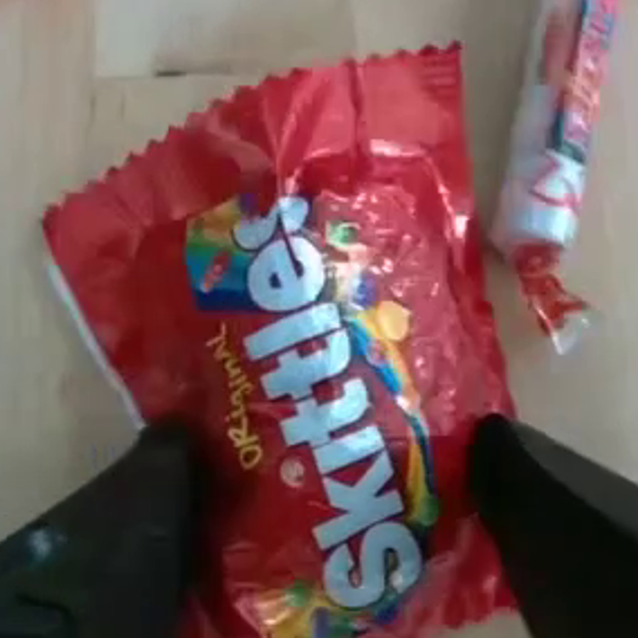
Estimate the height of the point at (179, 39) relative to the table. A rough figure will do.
0 centimetres
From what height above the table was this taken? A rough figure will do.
10 centimetres
